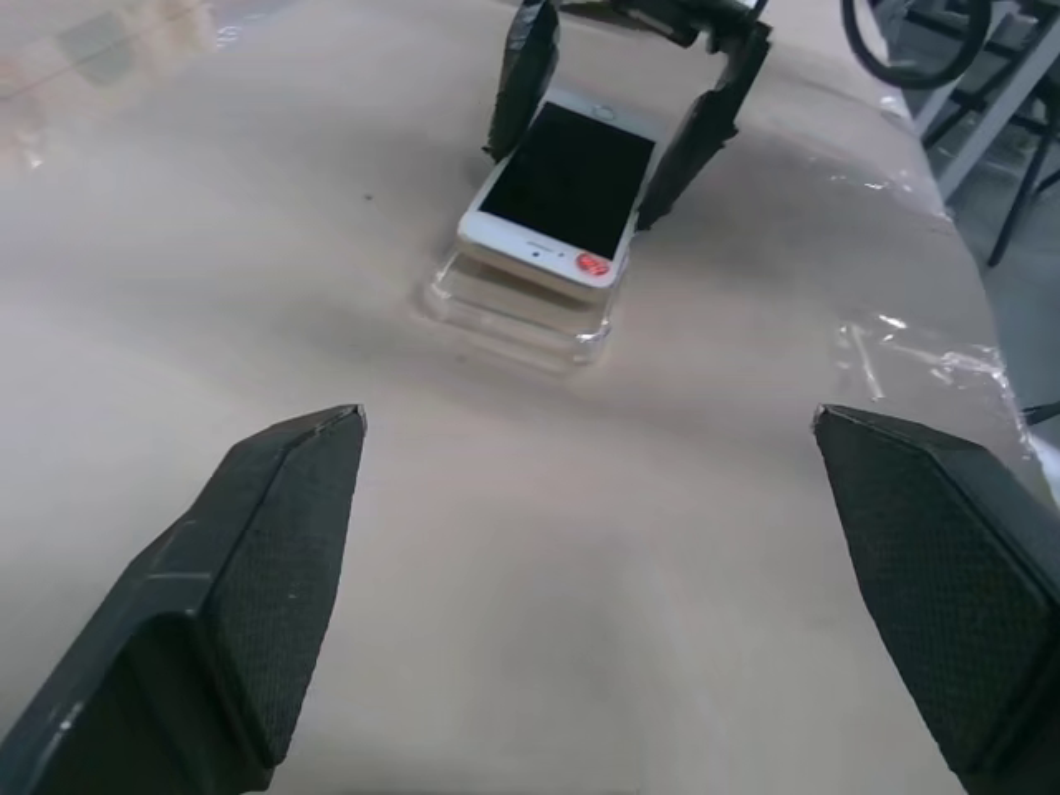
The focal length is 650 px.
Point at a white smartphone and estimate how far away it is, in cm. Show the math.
Location: (554, 211)
Opposite edges: (500, 165), (635, 218)
Size in pixels = sqrt((635 - 500)^2 + (218 - 165)^2) = 145 px
Real size: about 5.3 cm
Depth = focal length * real size / size in pixels = 650 * 5.3 / 145 = 23.8 cm
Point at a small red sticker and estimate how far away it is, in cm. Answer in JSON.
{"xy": [593, 265], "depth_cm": 21.2}
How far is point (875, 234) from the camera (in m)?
0.288
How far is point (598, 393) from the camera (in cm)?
19.1
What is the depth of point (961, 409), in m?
0.221
